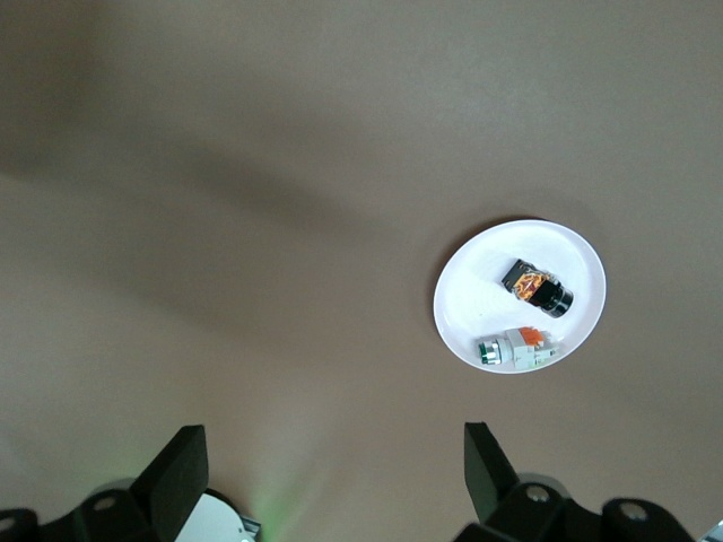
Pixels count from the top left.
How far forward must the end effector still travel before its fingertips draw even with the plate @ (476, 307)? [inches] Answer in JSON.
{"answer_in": 12.9}
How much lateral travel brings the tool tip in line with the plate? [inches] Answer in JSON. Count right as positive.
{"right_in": 5.5}
